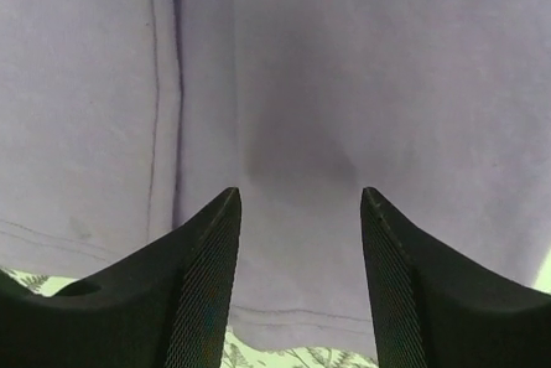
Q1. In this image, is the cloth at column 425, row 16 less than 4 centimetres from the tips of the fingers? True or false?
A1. False

